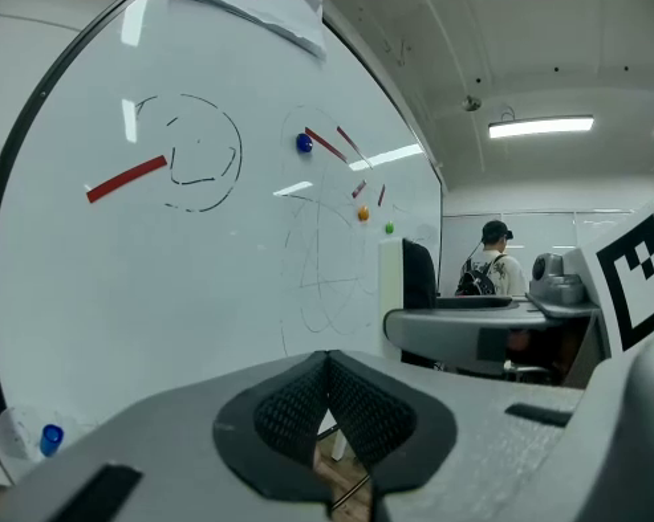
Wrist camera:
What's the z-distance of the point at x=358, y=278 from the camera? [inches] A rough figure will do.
15
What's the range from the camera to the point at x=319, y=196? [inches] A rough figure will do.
12
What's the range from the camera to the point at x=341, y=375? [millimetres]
92
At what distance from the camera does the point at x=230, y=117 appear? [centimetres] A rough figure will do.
19
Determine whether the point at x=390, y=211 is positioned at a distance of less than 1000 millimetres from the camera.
Yep
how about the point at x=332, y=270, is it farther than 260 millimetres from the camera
Yep
